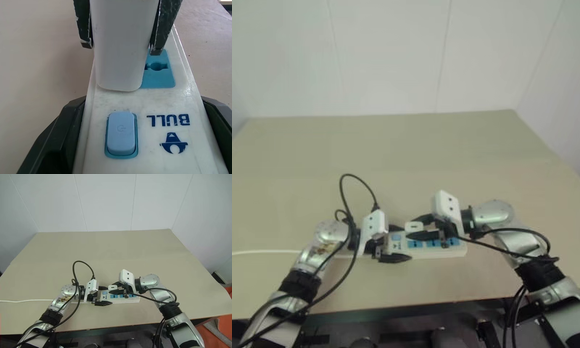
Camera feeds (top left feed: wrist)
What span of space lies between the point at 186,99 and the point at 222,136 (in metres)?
0.024

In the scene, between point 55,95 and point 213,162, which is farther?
point 55,95

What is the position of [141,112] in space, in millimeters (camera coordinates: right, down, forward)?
(12, 12, 83)

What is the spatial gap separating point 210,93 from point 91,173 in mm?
103

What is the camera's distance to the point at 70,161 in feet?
0.220

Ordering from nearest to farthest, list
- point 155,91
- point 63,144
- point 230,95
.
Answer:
1. point 63,144
2. point 155,91
3. point 230,95

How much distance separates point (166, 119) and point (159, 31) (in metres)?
0.039

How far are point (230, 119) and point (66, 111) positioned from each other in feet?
0.234

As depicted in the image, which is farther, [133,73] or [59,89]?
[59,89]

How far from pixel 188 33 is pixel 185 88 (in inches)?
4.50

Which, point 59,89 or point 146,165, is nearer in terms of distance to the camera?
point 146,165

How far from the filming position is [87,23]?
2.77 inches

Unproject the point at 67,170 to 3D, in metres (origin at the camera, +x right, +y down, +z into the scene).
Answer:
(-0.018, 0.031, 0.065)

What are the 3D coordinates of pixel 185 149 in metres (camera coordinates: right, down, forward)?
(0.028, 0.025, 0.069)

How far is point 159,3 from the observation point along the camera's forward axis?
6.2cm

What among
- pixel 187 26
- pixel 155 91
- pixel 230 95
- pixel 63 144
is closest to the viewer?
pixel 63 144

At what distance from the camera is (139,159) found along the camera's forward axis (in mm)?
68

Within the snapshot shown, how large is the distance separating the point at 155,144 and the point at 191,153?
0.57 inches

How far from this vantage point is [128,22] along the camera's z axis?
0.203 feet

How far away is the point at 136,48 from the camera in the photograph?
0.070 m

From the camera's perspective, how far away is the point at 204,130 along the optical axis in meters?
0.074

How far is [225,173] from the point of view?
0.063 m

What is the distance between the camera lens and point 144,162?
0.067 metres
